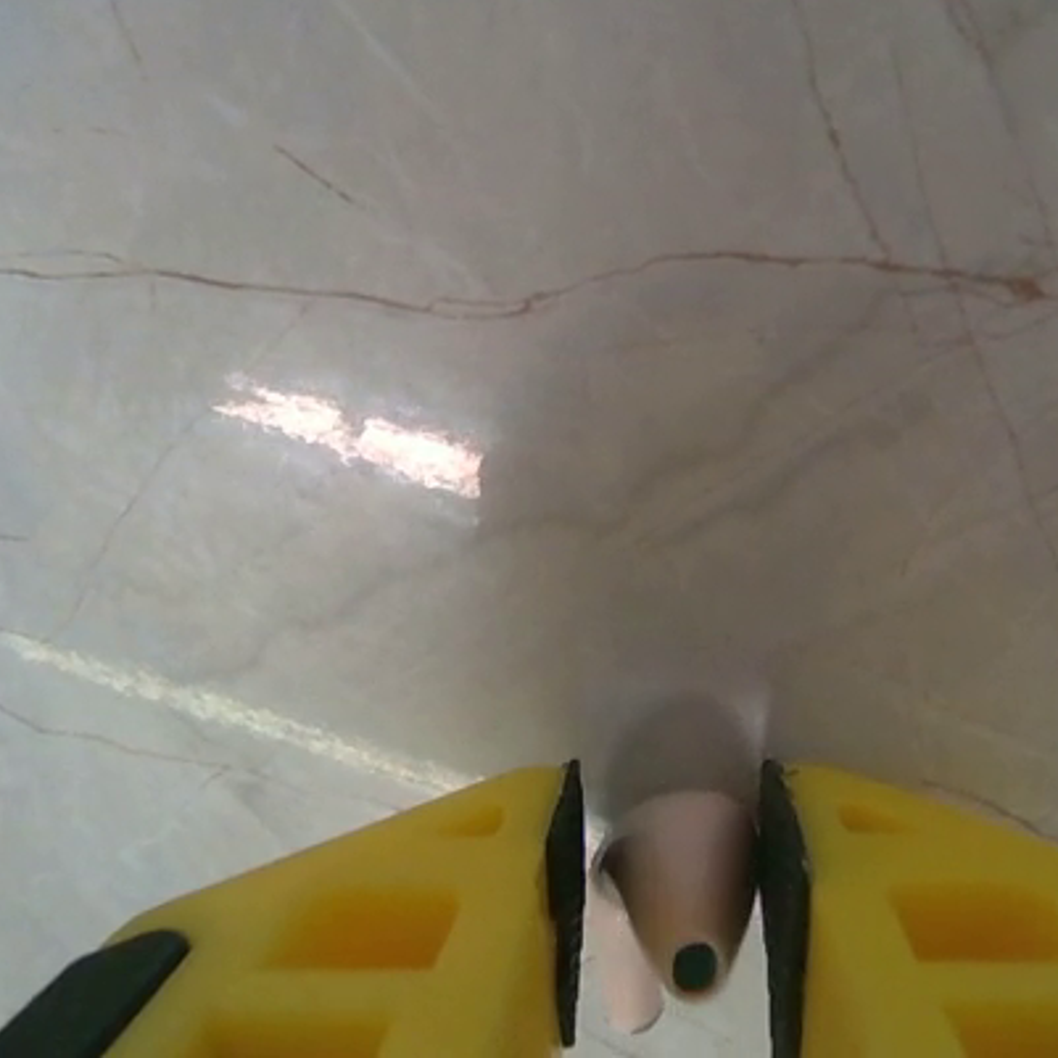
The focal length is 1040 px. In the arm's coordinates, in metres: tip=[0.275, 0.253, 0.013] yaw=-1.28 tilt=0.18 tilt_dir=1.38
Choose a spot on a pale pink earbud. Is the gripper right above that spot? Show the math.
Pale pink earbud: at (682, 853)
Where the gripper would land: (669, 819)
Error right in the picture: about 0.002 m
Error up in the picture: about -0.001 m
Picture right, in the arm's axes = (cos(yaw), sin(yaw)) = (cos(-1.28), sin(-1.28)) = (0.287, -0.958)
Picture up, in the arm's axes = (-sin(yaw), cos(yaw)) = (0.958, 0.287)
Move = error right * picture right + error up * picture up = 0.002 * (0.287, -0.958) + (-0.001) * (0.958, 0.287) = (0.000, -0.002) m
Target = tip + move = (0.275, 0.253) + (0.000, -0.002) = (0.275, 0.251) m
Distance to move = sqrt(0.000^2 + (-0.002)^2) = 0.002 m
Lined up (within 0.02 m)? 0.002 < 0.02, so yes
